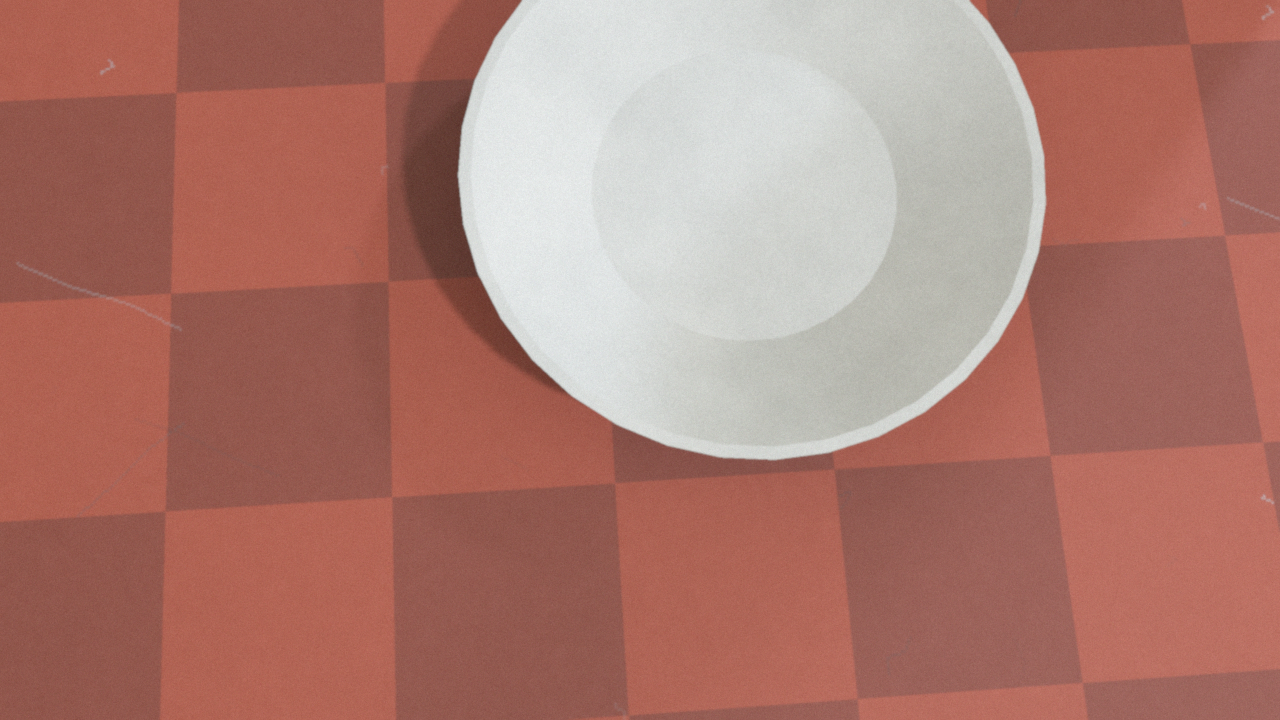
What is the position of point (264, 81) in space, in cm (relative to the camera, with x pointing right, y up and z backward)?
(-10.1, 7.5, -26.3)

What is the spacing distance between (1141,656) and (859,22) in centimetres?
17.5

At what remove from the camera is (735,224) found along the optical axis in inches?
10.00

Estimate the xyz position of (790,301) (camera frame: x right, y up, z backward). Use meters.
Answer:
(0.039, 0.015, -0.250)

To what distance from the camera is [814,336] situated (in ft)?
0.812

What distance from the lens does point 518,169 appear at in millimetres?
244

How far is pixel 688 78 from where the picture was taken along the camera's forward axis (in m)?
0.261

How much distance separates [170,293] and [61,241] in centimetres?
3.2

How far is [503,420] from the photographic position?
0.247 m

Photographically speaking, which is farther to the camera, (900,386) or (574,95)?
(574,95)

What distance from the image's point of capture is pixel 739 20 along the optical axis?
0.261 m

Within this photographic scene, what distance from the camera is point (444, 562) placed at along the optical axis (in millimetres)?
240

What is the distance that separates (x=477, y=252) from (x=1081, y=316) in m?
0.157

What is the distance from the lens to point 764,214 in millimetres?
255

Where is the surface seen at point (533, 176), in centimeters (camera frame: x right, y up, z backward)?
(-2.7, 4.6, -24.6)

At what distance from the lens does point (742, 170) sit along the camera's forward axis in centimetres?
25.7

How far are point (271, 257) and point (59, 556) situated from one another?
89 mm

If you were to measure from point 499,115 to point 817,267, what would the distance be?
89mm

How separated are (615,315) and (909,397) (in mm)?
74
